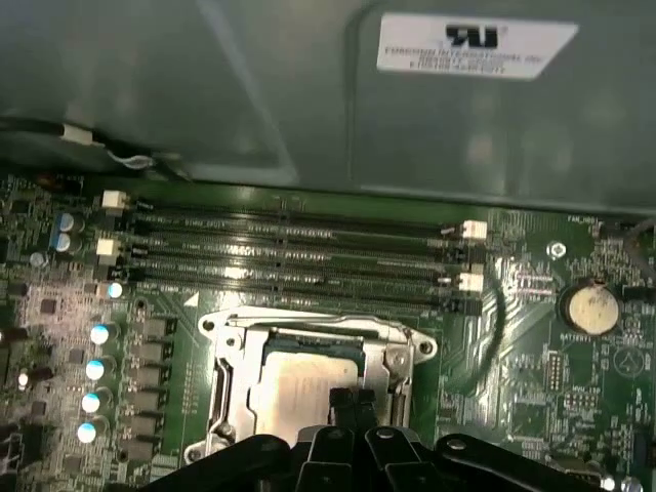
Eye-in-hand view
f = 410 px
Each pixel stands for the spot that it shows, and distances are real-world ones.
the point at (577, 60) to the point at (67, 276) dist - 20.1 centimeters
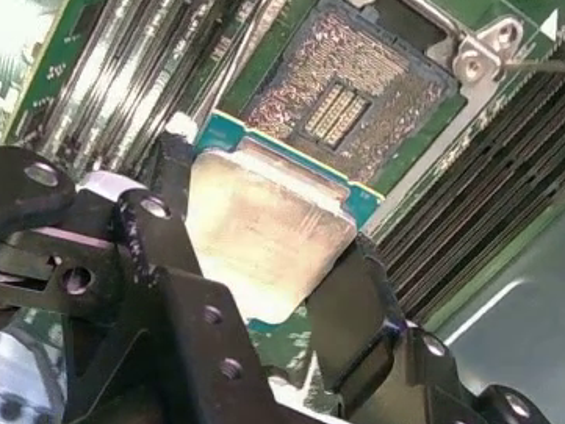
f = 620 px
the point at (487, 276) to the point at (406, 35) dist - 9.9 centimeters
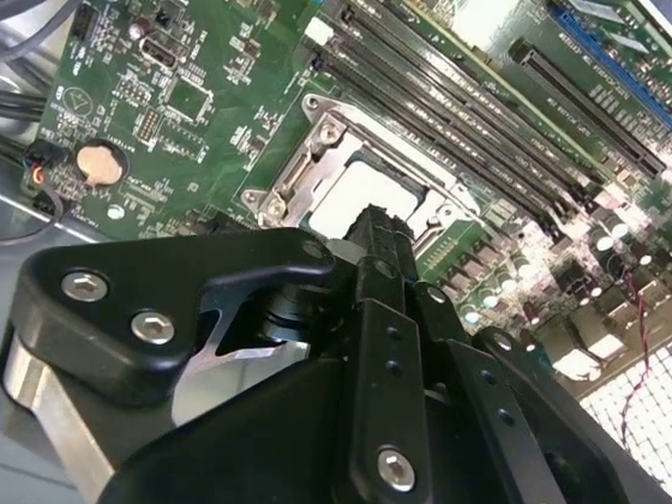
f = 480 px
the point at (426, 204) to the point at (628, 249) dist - 11.4 centimeters
